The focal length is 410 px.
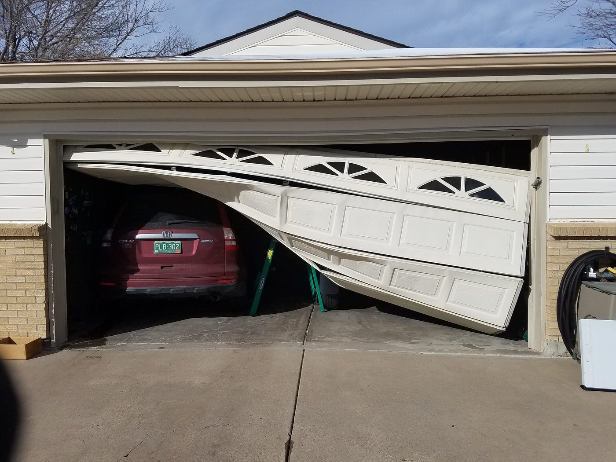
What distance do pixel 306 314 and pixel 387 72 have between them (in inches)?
136

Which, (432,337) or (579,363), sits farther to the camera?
(432,337)

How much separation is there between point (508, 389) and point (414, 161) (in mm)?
2501

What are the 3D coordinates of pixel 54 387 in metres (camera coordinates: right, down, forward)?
(-2.28, 1.41, 3.69)

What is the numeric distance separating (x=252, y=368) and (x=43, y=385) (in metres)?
1.89

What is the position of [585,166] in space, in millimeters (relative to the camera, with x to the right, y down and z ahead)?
(2939, -687, 4340)

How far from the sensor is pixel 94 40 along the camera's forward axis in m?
12.3

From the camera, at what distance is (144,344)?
15.5 feet

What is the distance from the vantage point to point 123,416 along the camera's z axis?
321 centimetres

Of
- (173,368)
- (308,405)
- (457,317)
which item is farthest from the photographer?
(457,317)

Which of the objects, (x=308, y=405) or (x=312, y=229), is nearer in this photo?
(x=308, y=405)

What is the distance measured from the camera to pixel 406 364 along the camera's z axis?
411 cm

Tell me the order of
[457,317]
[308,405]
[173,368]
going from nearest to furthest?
[308,405] < [173,368] < [457,317]

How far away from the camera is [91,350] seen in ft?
15.0

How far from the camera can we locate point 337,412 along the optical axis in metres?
3.23

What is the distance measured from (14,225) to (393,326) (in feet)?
15.2

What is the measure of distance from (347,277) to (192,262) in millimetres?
1912

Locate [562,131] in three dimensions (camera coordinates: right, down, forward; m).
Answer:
(2.70, -1.06, 4.36)

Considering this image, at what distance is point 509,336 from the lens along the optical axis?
5.05 meters

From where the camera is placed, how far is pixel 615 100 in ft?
14.0

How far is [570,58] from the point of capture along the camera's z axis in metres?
3.76

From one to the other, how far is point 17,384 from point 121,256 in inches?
68.1

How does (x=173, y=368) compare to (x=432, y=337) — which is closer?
(x=173, y=368)
